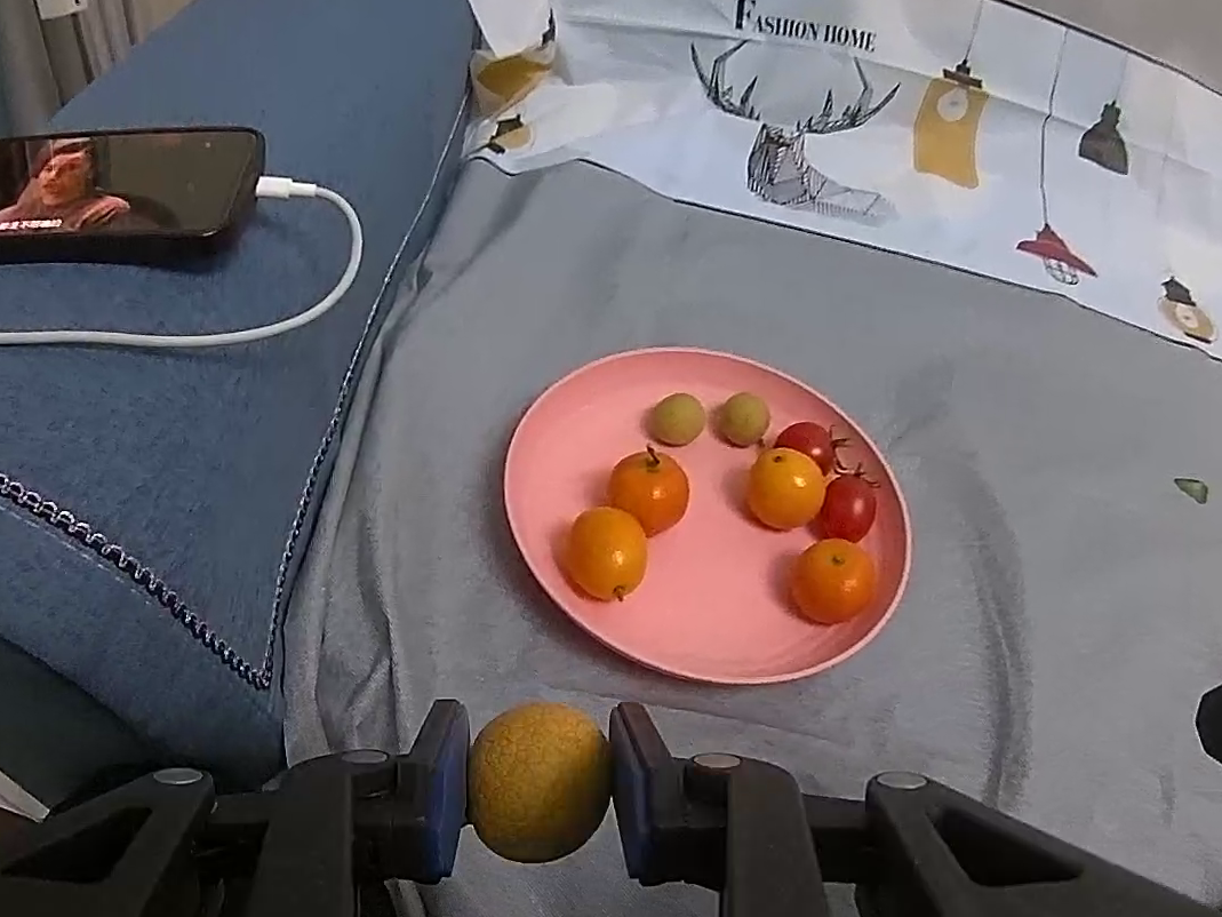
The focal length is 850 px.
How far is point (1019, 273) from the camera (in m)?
0.575
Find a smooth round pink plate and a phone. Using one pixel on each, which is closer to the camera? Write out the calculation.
Smooth round pink plate: at (709, 609), depth ≈ 37.8 cm
Phone: at (66, 197), depth ≈ 26.8 cm
Compare the depths: 26.8 < 37.8
Closer to the camera: phone
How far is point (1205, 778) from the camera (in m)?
0.327
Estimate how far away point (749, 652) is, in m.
0.366
